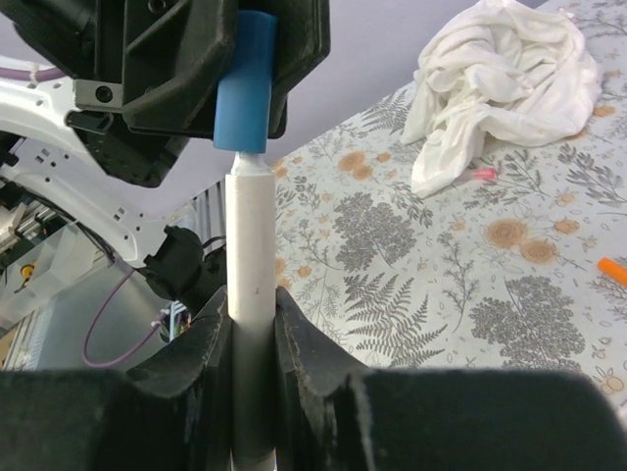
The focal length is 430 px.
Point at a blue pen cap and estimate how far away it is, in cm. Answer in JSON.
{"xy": [246, 83], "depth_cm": 9.5}
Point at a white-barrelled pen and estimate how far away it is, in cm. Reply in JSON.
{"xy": [250, 235], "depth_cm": 10.7}
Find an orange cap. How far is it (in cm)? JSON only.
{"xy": [618, 273], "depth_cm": 37.3}
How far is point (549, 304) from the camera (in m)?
0.40
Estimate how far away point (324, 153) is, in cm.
74.0
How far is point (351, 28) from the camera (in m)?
0.70
